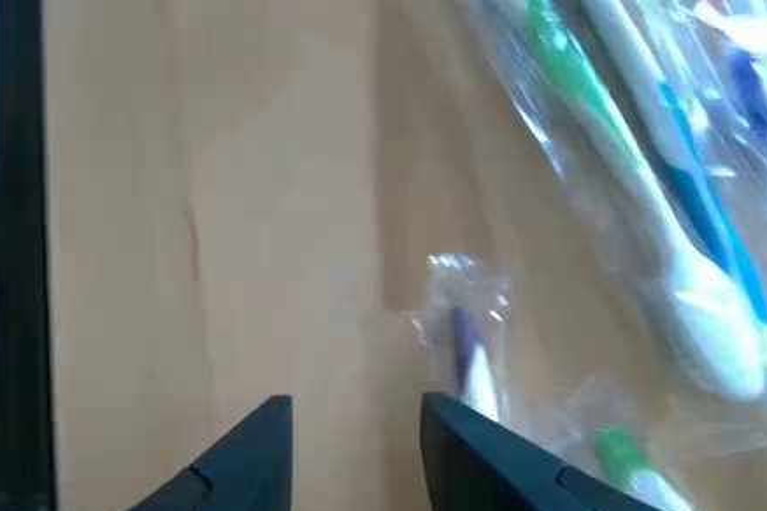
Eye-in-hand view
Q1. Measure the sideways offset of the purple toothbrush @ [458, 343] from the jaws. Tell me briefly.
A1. From here, 2.5 cm right.

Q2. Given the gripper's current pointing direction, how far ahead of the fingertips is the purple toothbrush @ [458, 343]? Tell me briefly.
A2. 3.1 cm or so.

